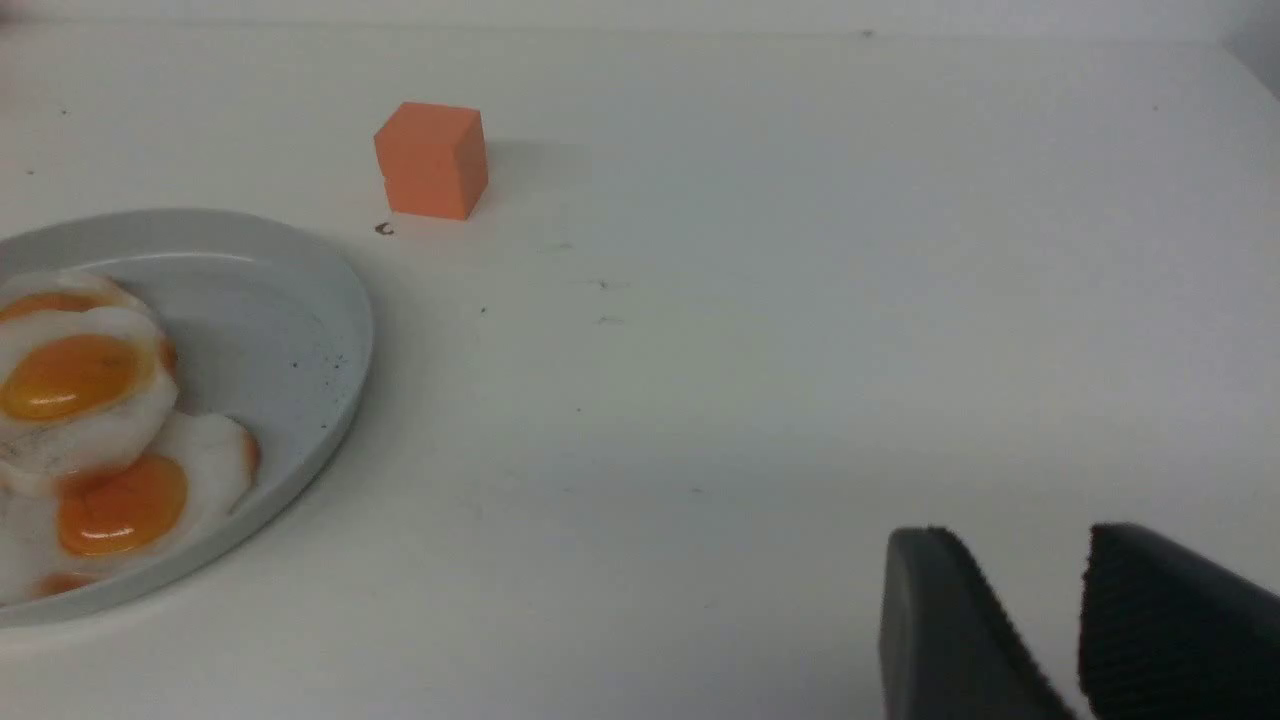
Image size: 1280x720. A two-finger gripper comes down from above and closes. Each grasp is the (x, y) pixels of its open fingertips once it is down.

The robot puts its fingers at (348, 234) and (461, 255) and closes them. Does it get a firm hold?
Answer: No

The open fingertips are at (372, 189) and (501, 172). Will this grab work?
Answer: Yes

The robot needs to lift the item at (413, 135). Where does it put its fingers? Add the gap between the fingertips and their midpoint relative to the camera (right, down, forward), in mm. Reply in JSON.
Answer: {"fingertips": [[376, 170], [501, 187]], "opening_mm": 59, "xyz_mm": [-100, -90, 412]}

